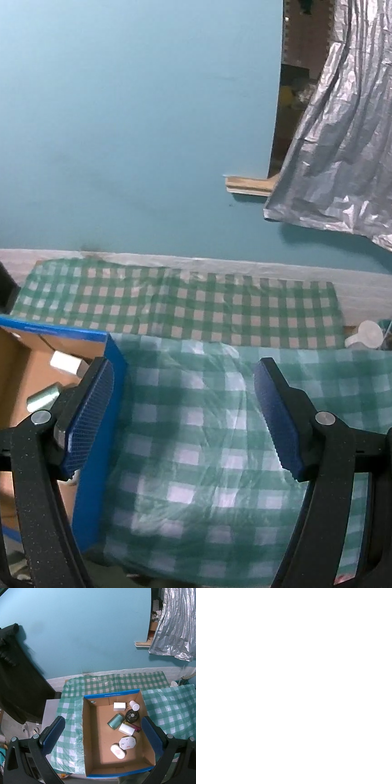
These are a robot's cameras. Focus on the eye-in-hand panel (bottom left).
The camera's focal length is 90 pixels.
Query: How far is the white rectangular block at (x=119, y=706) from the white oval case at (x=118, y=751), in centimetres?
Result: 18.7 cm.
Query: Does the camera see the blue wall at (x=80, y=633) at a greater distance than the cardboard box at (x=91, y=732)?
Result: Yep.
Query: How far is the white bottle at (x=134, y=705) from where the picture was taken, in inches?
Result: 14.2 in.
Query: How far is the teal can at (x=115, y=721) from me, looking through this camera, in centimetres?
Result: 35.0 cm.
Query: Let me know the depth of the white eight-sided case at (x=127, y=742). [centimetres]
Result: 30.9 cm.
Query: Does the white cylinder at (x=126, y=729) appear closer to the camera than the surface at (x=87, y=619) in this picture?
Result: Yep.
